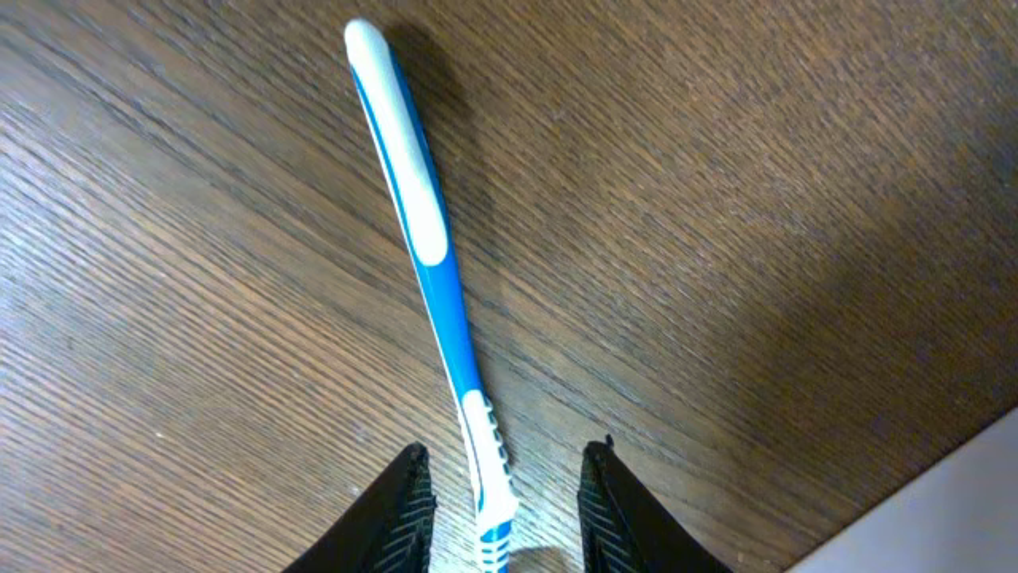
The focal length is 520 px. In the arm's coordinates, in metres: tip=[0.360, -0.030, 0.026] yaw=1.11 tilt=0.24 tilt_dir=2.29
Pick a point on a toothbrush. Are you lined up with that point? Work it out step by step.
Toothbrush: at (401, 145)
Spot straight below the gripper: (495, 399)
Offset right in the picture ≈ -0.019 m
Offset up in the picture ≈ 0.059 m
Picture right, in the arm's axes = (cos(yaw), sin(yaw)) = (cos(1.11), sin(1.11)) = (0.445, 0.896)
Picture up, in the arm's axes = (-sin(yaw), cos(yaw)) = (-0.896, 0.445)
Move = offset right × picture right + offset up × picture up = -0.019 × (0.445, 0.896) + 0.059 × (-0.896, 0.445) = (-0.061, 0.009) m
Goal = tip + move = (0.360, -0.030) + (-0.061, 0.009) = (0.299, -0.021) m
Length of the move = √((-0.061)² + 0.009²) = 0.062 m
Lined up (within 0.02 m)? 0.062 ≥ 0.02, so no
